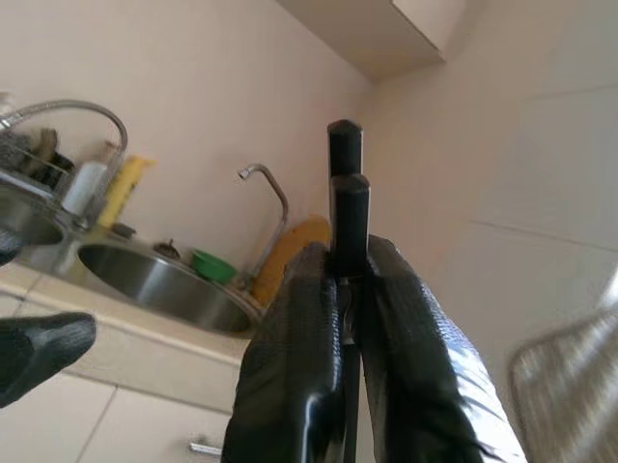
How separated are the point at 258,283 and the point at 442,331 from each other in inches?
38.24

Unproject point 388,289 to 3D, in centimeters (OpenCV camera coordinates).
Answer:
(1.5, 1.1, 7.1)

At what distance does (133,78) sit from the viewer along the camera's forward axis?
89.9 cm

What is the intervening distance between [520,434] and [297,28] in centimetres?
102.7

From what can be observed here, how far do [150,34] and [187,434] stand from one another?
0.841m

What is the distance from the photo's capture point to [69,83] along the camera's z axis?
856 mm

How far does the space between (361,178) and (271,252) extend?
39.18 inches

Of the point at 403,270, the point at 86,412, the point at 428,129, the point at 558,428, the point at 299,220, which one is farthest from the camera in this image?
the point at 299,220

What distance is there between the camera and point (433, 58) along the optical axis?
0.942m

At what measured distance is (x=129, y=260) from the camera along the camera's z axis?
830 mm

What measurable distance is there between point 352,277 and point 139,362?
516mm

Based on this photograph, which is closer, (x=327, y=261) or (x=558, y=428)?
(x=327, y=261)

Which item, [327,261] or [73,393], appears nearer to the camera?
[327,261]

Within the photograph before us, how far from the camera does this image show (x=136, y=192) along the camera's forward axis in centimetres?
94.0

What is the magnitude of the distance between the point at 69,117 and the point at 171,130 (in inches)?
8.52

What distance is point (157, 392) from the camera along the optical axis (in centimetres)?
52.9

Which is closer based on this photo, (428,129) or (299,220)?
(428,129)

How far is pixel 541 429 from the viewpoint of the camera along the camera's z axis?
41.5 cm

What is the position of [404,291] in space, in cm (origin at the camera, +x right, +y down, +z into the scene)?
(1.7, 1.1, 7.0)

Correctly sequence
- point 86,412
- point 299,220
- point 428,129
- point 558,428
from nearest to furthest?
point 558,428 → point 86,412 → point 428,129 → point 299,220

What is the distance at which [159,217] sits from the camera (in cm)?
97.0

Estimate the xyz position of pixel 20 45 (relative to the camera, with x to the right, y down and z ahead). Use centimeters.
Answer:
(-60.3, -38.5, 81.8)

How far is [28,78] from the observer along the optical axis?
831mm
